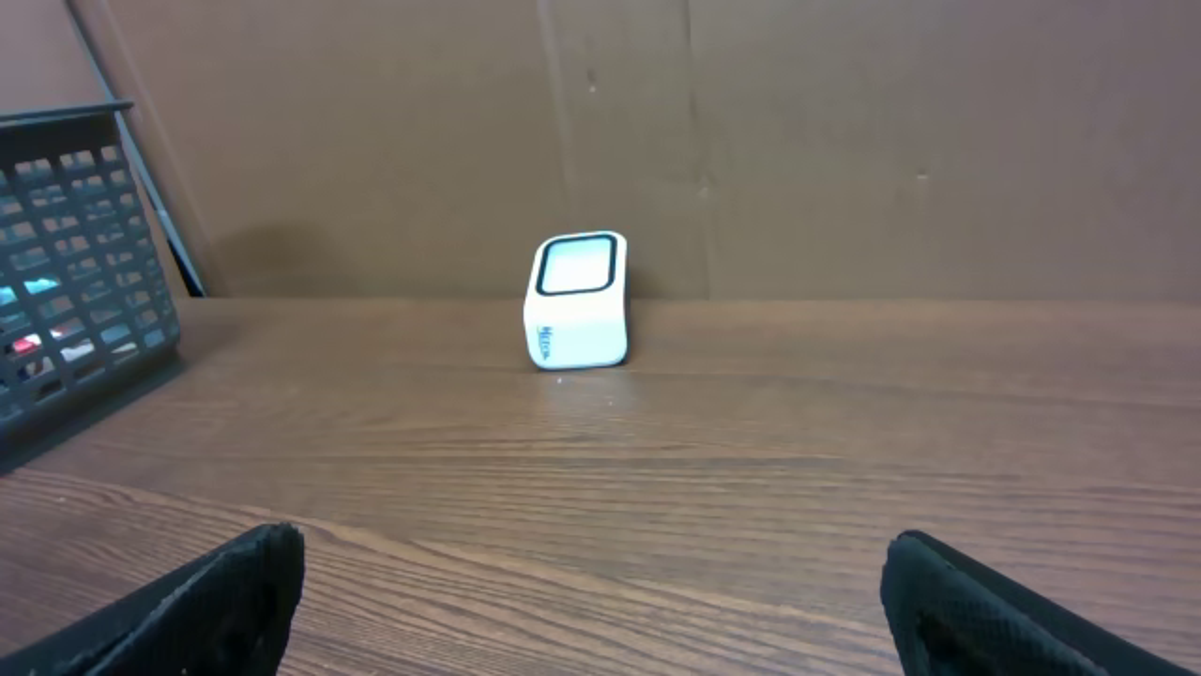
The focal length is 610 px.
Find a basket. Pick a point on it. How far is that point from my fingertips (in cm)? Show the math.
Where the fingertips would meet: pixel (594, 559), depth: about 9.5 cm
Basket: pixel (89, 322), depth: about 57.5 cm
Forward = object depth - fingertip depth = 57.5 - 9.5 = 48.0 cm
Right of the fingertips: about -48.3 cm
Down from the fingertips: about -4.8 cm
Total distance = sqrt(forward^2 + right^2 + down^2) = sqrt(48.0^2 + (-48.3)^2 + (-4.8)^2) = 68.3 cm
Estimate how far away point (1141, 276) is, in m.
0.497
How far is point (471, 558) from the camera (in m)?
0.355
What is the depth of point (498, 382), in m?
0.548
